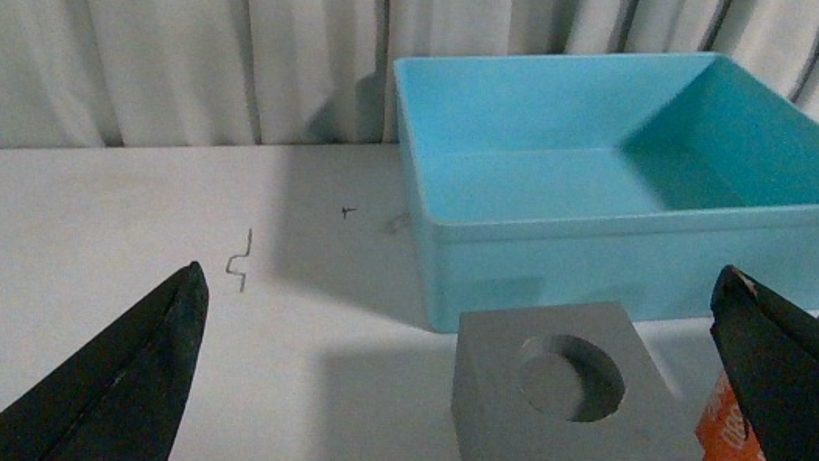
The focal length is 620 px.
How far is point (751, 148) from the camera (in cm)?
52.8
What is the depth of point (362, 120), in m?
0.620
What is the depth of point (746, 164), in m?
0.535
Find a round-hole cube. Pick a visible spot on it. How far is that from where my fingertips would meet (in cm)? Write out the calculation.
Where the fingertips would meet: pixel (444, 272), depth ≈ 10.2 cm
Round-hole cube: pixel (561, 413), depth ≈ 29.1 cm
Forward = object depth - fingertip depth = 29.1 - 10.2 = 18.9 cm
Right of the fingertips ≈ 7.2 cm
Down from the fingertips ≈ 10.7 cm
Distance = sqrt(forward^2 + right^2 + down^2) = sqrt(18.9^2 + 7.2^2 + 10.7^2) = 22.9 cm
